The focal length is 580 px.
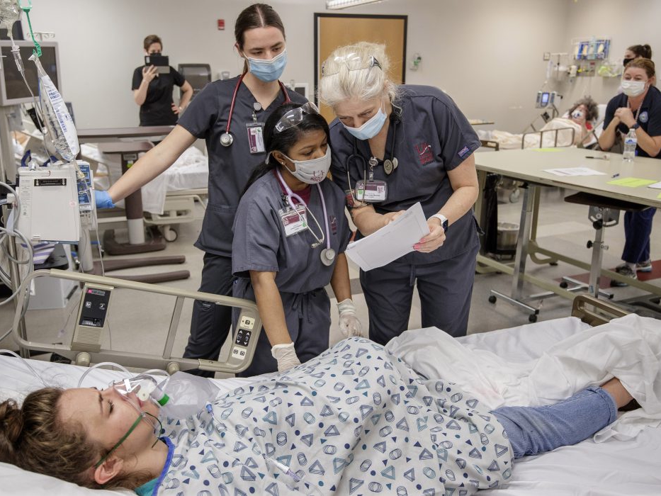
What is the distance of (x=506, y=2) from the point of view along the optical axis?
8076 millimetres

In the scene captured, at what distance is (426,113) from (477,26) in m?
6.82

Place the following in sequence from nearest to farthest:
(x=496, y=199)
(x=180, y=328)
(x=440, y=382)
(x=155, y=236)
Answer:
(x=440, y=382), (x=180, y=328), (x=496, y=199), (x=155, y=236)

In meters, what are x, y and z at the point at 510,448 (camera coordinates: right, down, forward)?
(0.46, 0.51, 1.48)

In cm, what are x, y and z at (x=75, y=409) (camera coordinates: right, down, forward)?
(-58, 37, 132)

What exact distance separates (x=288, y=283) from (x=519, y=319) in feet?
6.78

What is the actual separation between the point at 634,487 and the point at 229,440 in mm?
988

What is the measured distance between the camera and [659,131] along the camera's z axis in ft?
12.2

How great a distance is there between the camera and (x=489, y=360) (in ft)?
6.35

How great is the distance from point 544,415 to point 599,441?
0.17 m

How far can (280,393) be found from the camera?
1.49 meters

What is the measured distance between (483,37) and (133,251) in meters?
5.88

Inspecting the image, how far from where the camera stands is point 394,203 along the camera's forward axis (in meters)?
1.99

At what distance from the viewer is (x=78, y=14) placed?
20.0 feet

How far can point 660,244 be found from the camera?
188 inches

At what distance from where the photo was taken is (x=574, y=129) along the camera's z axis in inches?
243

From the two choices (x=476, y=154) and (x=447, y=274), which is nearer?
(x=447, y=274)

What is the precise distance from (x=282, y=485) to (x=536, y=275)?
10.5 feet

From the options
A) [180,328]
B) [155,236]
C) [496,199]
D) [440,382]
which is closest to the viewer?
[440,382]

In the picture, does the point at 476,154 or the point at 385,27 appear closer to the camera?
the point at 476,154

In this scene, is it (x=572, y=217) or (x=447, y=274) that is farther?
(x=572, y=217)

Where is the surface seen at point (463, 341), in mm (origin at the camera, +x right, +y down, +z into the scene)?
(476, 336, 2092)

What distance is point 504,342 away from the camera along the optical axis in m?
2.14
